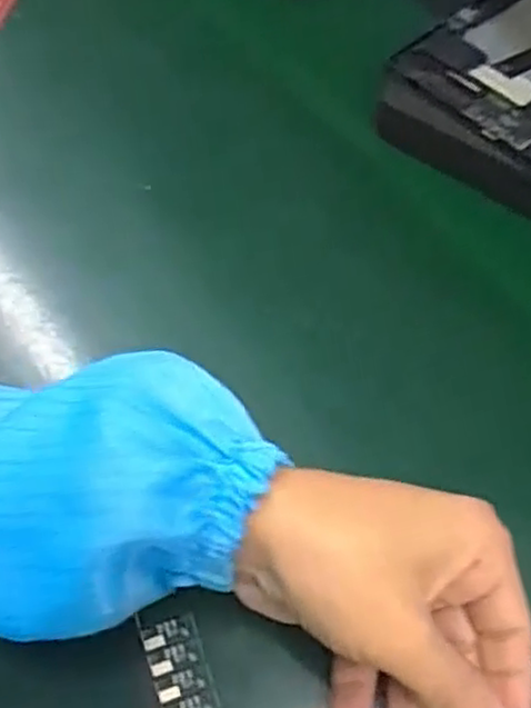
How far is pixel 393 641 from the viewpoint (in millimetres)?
222

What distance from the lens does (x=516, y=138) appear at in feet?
1.285

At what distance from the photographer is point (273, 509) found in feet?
0.738

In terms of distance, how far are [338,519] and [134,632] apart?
0.349 ft

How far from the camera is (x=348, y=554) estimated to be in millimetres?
224

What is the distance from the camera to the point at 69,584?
218 mm

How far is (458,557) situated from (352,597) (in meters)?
0.039

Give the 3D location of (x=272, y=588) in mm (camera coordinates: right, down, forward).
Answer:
(2, 74, 233)

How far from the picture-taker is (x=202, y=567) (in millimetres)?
236

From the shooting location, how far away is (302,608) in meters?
0.225

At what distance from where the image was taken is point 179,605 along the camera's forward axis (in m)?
0.288

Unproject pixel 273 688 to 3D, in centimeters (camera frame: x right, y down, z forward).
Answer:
(0.3, 12.3, 26.8)

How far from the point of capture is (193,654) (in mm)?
278

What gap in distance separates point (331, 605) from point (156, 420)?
0.251 ft

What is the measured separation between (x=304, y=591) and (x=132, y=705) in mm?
96

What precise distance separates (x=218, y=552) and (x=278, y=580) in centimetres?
2.0

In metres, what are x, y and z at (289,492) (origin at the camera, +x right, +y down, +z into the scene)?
(0.007, 0.043, 0.230)
